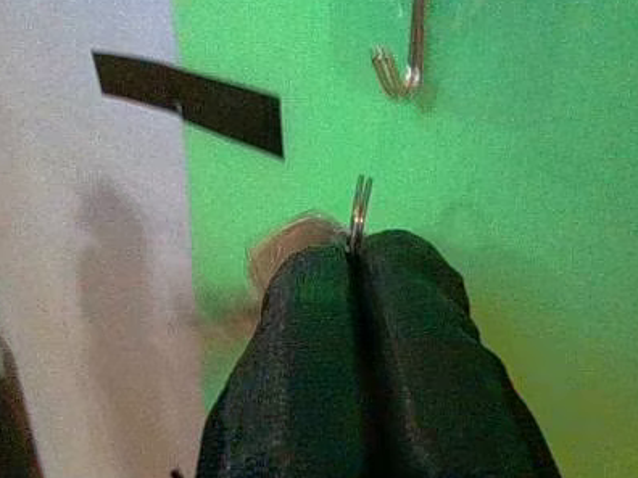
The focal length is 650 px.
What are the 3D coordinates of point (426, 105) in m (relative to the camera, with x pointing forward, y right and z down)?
(0.126, 0.021, -0.026)

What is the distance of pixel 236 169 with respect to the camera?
7.65 inches

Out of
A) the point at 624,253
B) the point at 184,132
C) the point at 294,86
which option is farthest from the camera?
the point at 184,132

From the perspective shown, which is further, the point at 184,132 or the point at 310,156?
the point at 184,132

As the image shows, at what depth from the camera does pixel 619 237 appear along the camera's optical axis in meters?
0.11

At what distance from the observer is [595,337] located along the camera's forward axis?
11.5 centimetres

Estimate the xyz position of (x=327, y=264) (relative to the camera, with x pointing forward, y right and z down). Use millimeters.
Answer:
(91, 1, 3)

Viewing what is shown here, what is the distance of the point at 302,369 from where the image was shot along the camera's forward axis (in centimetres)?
6.6

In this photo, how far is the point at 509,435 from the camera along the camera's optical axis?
0.06 meters

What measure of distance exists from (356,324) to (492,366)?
0.054 ft

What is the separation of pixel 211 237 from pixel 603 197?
14.2 centimetres

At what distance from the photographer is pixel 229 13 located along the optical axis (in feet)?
0.56

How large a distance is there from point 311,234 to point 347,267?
6.1 centimetres

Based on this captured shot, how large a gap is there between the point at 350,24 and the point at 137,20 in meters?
0.11

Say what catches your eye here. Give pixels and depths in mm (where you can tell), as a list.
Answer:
- metal hook (418, 29): 121 mm
- key ring (360, 205)
- green panel (617, 144): 102 mm

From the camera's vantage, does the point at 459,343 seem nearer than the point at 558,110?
Yes

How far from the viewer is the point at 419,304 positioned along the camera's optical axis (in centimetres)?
7.6

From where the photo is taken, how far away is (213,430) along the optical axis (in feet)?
0.22
